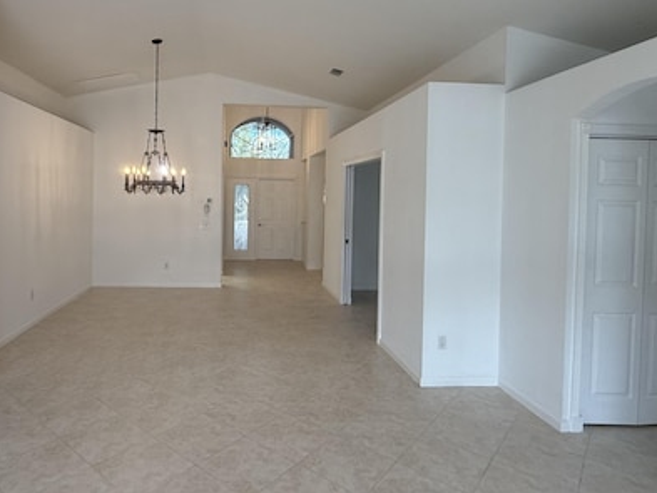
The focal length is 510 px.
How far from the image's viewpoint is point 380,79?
6458mm

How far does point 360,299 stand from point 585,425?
14.8ft

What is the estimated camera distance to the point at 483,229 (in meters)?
4.47

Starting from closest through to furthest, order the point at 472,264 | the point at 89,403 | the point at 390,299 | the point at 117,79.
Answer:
the point at 89,403, the point at 472,264, the point at 390,299, the point at 117,79

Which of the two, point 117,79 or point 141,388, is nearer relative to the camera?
point 141,388

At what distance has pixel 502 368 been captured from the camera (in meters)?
4.54

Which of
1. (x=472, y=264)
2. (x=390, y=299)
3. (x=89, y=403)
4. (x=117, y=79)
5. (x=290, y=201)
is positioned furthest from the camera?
(x=290, y=201)

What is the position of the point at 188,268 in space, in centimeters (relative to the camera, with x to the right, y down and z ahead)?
(-239, 35, 846)

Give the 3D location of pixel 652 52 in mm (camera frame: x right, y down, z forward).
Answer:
(1717, -1056, 2923)

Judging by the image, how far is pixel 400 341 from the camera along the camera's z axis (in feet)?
16.7

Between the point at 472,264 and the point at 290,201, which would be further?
the point at 290,201

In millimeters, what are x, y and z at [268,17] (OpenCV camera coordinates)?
(-610, -2302, 4913)

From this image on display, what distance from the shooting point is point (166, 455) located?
3.06 metres

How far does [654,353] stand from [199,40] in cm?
547

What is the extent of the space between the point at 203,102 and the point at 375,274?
4.23 m

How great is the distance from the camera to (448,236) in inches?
174

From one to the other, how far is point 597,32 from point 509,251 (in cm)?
188

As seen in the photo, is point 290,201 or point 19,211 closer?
point 19,211

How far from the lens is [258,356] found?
5.03 metres

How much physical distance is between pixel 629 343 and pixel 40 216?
5877mm

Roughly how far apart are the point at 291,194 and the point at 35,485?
1001cm

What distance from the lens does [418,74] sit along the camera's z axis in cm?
594

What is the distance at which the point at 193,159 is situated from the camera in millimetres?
8193
